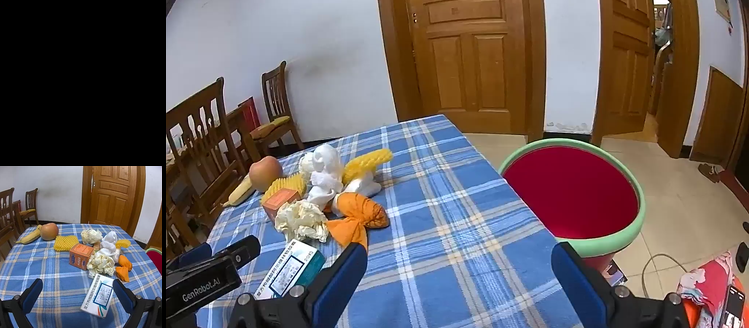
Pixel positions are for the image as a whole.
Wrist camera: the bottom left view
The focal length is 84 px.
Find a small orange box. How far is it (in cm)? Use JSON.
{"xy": [80, 256], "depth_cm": 18.6}
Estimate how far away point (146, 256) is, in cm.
26.3
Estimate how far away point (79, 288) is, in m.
0.17
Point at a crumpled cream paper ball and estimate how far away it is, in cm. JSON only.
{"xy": [101, 265], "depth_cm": 17.2}
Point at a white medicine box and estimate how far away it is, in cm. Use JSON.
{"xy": [97, 296], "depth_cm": 14.2}
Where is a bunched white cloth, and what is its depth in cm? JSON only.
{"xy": [109, 244], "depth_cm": 19.9}
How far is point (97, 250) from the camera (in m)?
0.24
